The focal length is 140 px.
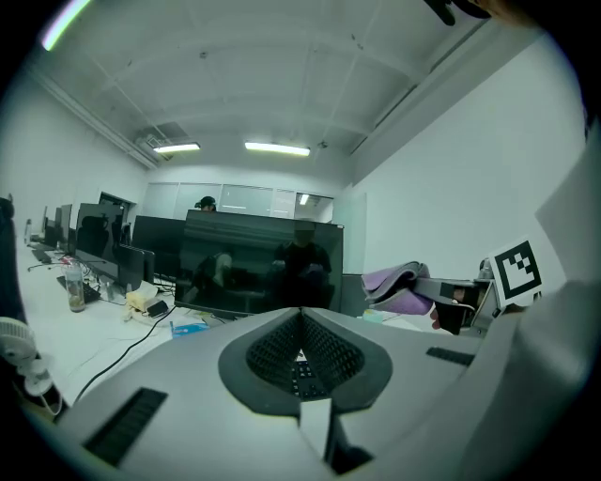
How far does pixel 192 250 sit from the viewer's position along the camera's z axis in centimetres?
45.6

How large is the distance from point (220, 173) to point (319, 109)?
2.726m

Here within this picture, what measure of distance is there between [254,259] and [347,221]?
2831 mm

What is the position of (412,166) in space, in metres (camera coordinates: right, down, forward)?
(1.471, -0.958, 1.479)

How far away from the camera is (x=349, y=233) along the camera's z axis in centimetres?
288.5

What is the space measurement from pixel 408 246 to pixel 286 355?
191.5 cm

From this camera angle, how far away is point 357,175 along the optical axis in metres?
3.155

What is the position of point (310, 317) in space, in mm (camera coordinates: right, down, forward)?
(6, 56, 95)

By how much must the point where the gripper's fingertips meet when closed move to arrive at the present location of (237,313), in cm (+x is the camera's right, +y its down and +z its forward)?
(-23.6, 21.0, 33.5)

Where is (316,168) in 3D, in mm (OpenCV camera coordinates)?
(390, -1786, 3375)

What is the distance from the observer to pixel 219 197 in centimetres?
312.8

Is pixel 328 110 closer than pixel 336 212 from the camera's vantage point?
Yes

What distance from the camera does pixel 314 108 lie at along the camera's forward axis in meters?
2.251

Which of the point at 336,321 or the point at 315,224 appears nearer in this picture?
the point at 336,321

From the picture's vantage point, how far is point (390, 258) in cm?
176.9

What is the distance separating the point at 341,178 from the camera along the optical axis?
11.302 ft

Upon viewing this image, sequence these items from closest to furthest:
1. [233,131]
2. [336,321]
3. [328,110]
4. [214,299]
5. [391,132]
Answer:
[336,321] < [214,299] < [391,132] < [328,110] < [233,131]

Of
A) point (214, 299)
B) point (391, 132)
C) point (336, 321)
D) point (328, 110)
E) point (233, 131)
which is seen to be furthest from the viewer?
point (233, 131)

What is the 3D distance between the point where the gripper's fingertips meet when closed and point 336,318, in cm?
2.7

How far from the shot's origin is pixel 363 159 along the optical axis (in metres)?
2.916

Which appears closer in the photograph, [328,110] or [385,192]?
[385,192]

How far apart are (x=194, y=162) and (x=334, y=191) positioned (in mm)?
3815

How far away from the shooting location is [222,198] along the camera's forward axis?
313.3 centimetres

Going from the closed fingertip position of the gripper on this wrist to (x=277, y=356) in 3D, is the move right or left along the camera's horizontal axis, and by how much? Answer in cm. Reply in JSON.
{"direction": "left", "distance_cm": 2.3}

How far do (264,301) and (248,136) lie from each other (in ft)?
13.088

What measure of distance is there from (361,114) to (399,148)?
4.369 ft

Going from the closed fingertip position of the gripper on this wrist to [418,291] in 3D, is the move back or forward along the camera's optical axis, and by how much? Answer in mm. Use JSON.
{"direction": "forward", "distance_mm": 64}
